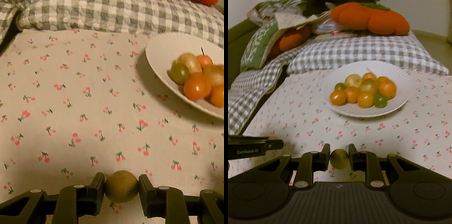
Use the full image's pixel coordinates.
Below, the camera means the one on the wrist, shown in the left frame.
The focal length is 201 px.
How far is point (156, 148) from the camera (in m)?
0.24
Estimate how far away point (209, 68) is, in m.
0.27
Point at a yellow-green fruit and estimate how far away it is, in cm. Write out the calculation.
Pixel: (121, 187)
Endpoints: (119, 170), (124, 202)
Span in the image = √((124 − 119)² + (202 − 170)²) = 32 px
True span ≈ 2.4 cm
Depth = focal length × true span / span in the image = 201 × 2.4 / 32 = 15.1 cm
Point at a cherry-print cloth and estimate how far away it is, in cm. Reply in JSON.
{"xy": [73, 109], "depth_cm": 24.8}
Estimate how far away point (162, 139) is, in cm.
24.5
